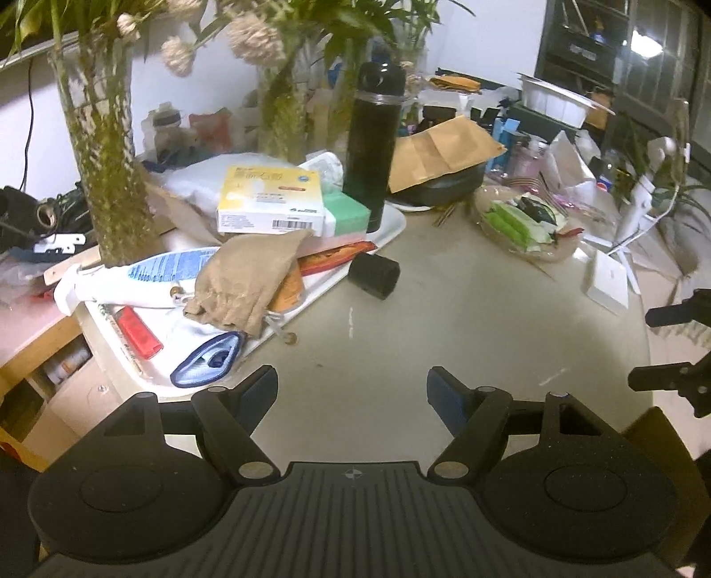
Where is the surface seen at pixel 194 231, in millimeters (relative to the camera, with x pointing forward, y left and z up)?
(332, 175, 71)

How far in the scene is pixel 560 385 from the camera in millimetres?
307

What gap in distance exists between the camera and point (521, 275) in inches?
17.69

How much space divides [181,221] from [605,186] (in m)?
1.383

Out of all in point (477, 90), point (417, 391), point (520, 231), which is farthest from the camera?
point (477, 90)

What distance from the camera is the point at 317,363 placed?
305 mm

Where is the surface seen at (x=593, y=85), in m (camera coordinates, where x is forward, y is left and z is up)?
(0.895, -1.018, 0.891)

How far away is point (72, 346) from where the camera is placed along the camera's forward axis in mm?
462

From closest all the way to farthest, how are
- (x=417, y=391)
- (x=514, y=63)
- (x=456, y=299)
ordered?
(x=417, y=391) → (x=456, y=299) → (x=514, y=63)

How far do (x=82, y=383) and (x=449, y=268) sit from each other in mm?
680

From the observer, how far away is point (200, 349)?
9.12 inches

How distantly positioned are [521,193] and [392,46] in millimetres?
415

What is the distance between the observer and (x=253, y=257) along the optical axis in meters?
0.287

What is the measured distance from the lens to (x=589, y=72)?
845mm

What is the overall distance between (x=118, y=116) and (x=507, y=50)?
1.476 meters

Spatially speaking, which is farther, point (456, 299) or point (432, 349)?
point (456, 299)

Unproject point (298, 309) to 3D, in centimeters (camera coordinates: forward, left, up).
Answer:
(32.6, 5.4, -1.3)

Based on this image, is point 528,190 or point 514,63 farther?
point 514,63

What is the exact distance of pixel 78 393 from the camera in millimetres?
451

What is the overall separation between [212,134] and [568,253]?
2.566 feet

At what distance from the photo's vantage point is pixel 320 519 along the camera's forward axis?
0.047 m

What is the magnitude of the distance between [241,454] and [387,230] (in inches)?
17.16
